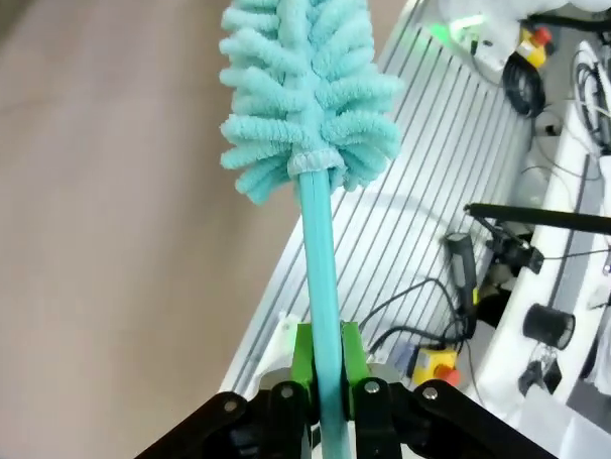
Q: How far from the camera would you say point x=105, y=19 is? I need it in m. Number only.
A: 0.306
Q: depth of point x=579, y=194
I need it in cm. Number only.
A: 71.3
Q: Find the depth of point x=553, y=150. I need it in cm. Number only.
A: 70.5
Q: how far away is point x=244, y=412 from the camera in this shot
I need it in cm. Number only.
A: 9.5
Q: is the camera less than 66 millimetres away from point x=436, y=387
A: No
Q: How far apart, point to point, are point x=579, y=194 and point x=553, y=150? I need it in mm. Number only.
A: 132
